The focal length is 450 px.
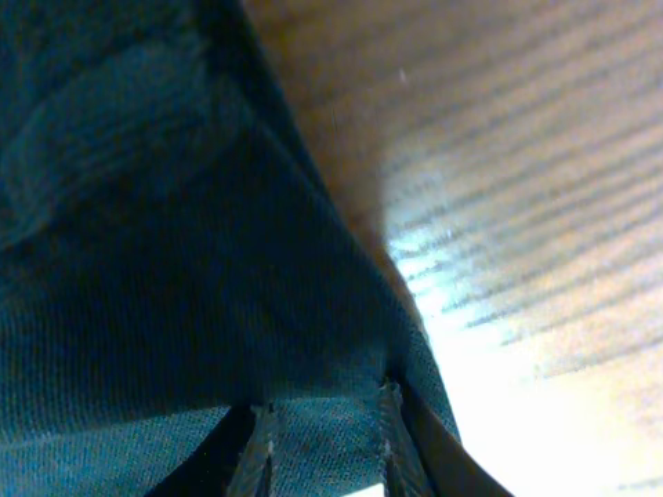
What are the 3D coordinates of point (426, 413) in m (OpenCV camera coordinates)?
(0.016, 0.028, 0.076)

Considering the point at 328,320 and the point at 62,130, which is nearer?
the point at 62,130

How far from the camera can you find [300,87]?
66 mm

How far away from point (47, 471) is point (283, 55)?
0.102 meters

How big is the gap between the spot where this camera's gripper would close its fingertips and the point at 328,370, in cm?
1.0

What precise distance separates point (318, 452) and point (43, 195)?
0.258ft

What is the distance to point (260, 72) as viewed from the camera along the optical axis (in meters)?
0.064

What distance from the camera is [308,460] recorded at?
0.106m

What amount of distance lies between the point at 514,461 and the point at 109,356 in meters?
0.105

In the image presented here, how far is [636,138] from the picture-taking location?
0.076m

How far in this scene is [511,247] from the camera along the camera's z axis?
0.084 meters

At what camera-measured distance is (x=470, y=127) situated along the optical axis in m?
0.072

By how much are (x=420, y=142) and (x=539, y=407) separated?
0.077 meters

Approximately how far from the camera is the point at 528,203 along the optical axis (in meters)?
0.080

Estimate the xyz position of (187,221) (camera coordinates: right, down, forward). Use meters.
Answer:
(-0.024, -0.004, 0.074)

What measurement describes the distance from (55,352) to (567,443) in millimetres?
124

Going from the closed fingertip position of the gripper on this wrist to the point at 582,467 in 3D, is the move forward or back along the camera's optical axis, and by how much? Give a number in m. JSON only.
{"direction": "forward", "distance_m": 0.030}

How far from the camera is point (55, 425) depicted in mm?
88

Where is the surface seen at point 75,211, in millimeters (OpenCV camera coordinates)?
(-41, -6, 70)

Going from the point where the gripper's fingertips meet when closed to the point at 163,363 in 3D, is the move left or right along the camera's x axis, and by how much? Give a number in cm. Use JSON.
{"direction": "left", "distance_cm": 3.1}

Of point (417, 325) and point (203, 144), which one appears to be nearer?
point (203, 144)

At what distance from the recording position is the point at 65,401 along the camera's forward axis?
0.086 metres

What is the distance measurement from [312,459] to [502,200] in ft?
0.239

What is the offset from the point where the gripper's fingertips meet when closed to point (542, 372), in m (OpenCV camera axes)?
(0.050, -0.006, 0.008)
